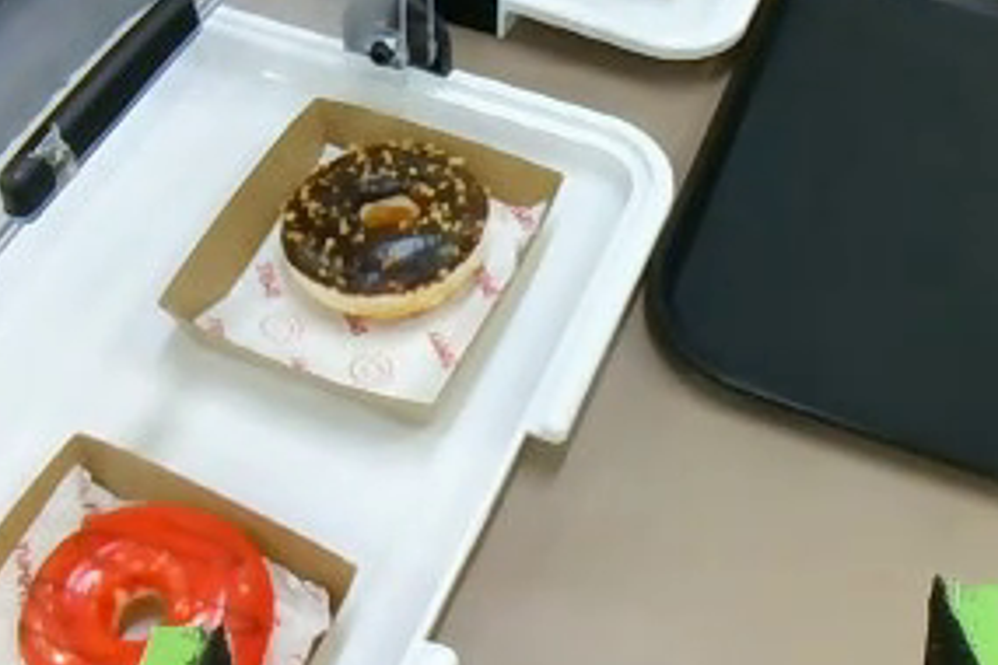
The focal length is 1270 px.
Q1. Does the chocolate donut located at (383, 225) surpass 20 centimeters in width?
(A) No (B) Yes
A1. A

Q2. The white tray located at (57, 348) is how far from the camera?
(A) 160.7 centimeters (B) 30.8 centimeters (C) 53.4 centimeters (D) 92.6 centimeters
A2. C

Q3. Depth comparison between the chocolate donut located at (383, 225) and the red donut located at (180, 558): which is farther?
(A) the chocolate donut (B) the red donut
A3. A

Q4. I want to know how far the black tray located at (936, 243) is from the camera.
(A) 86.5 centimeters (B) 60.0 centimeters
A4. B

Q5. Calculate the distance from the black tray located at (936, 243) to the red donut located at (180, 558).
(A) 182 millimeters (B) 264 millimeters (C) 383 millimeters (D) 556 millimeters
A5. C

